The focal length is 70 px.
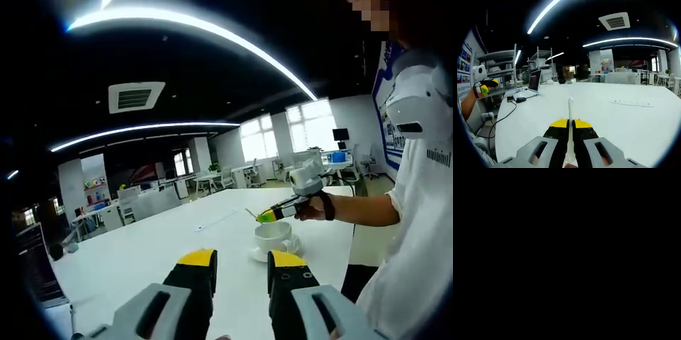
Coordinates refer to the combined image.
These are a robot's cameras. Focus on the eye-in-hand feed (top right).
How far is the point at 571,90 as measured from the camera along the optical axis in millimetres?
772

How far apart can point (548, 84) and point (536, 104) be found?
0.906m

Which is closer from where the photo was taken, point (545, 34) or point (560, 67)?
point (545, 34)

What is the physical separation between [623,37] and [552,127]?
411.7 centimetres

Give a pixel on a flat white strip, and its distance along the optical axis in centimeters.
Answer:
[631,103], 31.2 centimeters

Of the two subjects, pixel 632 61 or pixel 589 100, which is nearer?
pixel 589 100

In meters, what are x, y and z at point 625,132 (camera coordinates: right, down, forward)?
(0.173, 0.154, 0.149)

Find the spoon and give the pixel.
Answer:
(570, 115)

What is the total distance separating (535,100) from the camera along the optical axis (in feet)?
1.800

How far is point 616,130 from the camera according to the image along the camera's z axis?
0.568 feet

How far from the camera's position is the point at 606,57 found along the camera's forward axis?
3.552 meters

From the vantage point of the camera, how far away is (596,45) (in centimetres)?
412.9

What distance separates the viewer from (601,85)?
829 millimetres

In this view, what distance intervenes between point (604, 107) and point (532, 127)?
0.345 metres

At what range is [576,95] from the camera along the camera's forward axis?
0.581 metres

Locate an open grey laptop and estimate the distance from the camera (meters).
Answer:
[530,85], 0.834 meters

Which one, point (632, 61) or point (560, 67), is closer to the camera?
point (632, 61)

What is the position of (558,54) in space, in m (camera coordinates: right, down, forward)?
(-0.945, -2.323, 5.241)

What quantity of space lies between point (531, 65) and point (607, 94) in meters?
3.393

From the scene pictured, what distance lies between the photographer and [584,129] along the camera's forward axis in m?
0.075
